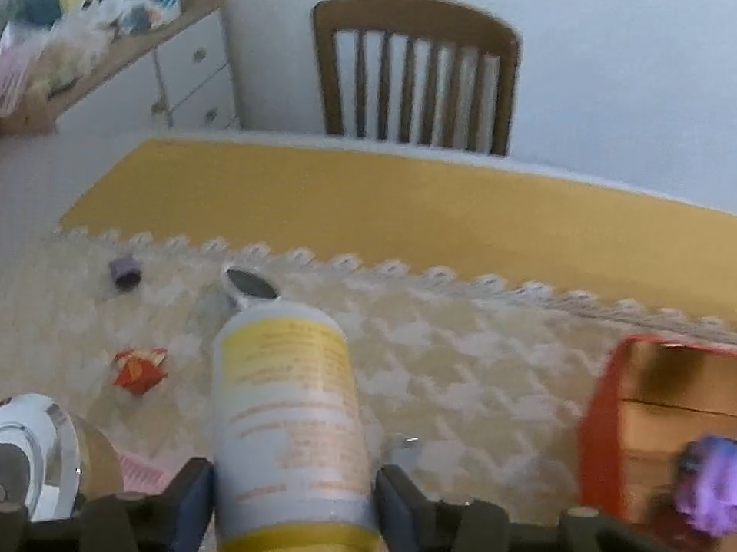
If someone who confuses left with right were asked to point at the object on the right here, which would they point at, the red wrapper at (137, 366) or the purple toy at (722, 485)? the red wrapper
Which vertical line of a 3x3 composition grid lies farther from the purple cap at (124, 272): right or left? right
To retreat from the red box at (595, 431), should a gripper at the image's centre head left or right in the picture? left
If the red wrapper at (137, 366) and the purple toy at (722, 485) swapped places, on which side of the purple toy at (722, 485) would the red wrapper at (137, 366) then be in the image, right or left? right
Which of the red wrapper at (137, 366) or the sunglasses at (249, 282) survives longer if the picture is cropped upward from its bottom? the sunglasses
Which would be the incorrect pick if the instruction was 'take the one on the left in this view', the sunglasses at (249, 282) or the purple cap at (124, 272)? the sunglasses
